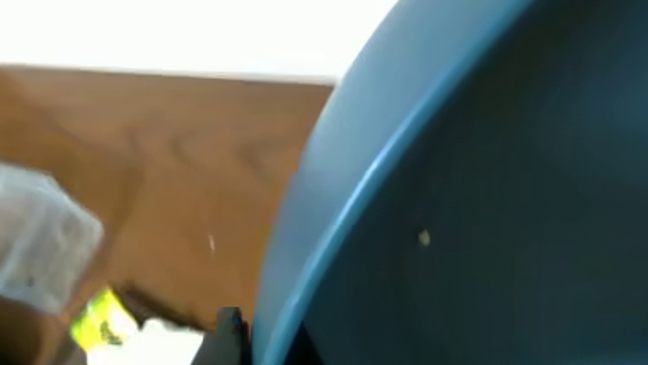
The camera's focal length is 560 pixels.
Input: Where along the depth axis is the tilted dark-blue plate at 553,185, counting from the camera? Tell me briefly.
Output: 126 mm, roughly.
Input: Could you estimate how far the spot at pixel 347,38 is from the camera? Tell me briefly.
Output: Depth: 520 mm.
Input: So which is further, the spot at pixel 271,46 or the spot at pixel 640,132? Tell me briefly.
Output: The farther one is the spot at pixel 271,46.
